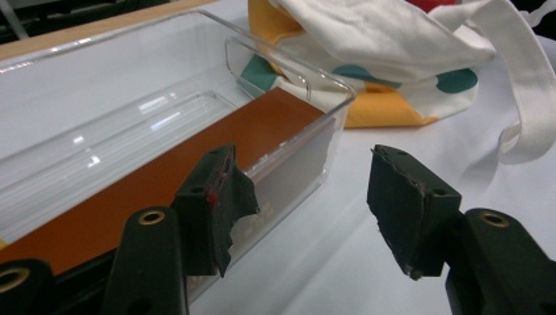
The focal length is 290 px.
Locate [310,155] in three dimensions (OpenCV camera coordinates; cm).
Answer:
(1.9, -0.1, 17.3)

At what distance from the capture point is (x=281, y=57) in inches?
9.60

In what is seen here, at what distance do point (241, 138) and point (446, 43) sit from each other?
0.553 ft

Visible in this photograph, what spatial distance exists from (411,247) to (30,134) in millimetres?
270

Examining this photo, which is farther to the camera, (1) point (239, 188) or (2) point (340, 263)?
(2) point (340, 263)

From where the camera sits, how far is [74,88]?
0.208 m

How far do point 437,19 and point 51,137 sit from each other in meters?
0.309

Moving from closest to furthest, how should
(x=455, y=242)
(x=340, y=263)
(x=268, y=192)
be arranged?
(x=455, y=242) → (x=268, y=192) → (x=340, y=263)

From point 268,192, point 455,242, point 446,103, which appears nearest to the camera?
point 455,242

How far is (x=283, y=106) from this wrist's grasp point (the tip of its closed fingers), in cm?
7.2

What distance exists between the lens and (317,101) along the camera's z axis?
24.2cm

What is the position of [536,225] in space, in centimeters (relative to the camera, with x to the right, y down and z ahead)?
(18.6, 4.8, 20.3)

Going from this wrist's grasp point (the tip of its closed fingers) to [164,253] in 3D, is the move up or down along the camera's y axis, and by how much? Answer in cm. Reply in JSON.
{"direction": "down", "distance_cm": 1.7}

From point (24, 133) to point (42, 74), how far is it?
0.207 ft

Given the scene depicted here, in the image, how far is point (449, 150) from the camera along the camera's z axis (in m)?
0.248

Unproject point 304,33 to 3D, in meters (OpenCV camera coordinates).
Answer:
(0.022, -0.105, 0.239)

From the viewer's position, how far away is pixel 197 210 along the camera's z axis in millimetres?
69

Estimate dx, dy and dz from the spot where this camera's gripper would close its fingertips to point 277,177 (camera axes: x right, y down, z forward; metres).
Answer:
(-0.010, 0.009, 0.042)

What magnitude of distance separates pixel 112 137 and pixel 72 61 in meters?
0.067

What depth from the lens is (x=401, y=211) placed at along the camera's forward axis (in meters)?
0.077

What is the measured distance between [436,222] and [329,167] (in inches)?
5.80

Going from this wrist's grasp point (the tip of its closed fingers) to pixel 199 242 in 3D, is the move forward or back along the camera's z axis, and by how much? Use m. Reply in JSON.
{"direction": "back", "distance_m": 0.041}

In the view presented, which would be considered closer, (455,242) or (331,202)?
(455,242)

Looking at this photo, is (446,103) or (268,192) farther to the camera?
(446,103)

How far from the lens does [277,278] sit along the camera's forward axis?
167 mm

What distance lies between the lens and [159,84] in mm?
269

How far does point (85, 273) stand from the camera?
0.062 metres
